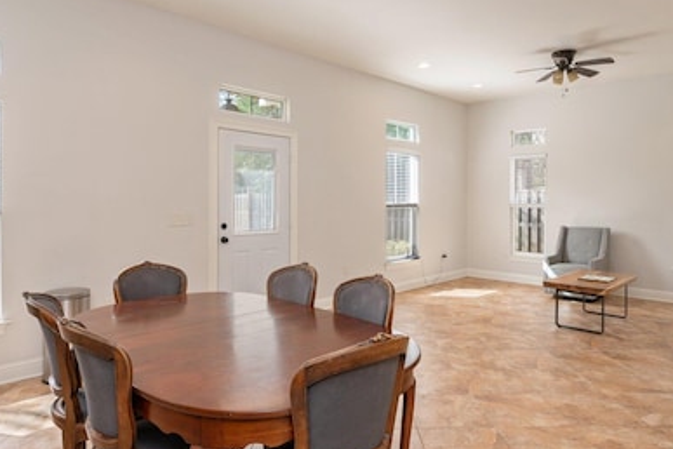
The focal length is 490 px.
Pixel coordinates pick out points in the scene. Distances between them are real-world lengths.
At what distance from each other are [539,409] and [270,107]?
12.4ft

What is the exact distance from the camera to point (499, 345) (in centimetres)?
458

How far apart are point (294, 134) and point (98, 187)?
7.19ft

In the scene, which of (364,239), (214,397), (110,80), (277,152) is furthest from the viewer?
(364,239)

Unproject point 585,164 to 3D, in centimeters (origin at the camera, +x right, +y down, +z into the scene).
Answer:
(354, -87, 697)

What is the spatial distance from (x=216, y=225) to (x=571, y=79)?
4154 mm

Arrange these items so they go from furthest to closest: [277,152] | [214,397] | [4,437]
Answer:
[277,152] → [4,437] → [214,397]

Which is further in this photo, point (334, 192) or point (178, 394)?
point (334, 192)

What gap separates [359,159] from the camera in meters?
6.32

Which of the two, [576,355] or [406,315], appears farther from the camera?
[406,315]

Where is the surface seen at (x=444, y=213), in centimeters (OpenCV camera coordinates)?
(171, -20, 785)

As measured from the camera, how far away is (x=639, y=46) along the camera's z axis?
16.8 feet

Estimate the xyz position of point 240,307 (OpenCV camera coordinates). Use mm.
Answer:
(-512, 432, 2686)

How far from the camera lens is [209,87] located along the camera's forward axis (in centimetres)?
467

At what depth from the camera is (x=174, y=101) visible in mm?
4412

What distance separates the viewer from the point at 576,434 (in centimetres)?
291

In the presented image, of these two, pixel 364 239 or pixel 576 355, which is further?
pixel 364 239

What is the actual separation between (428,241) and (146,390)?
6310 mm

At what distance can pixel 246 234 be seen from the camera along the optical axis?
5072 millimetres

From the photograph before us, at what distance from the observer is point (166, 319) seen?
2417mm

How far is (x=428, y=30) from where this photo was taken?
15.4ft

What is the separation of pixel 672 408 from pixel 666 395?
8.7 inches

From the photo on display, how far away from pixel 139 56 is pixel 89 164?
1.03 m
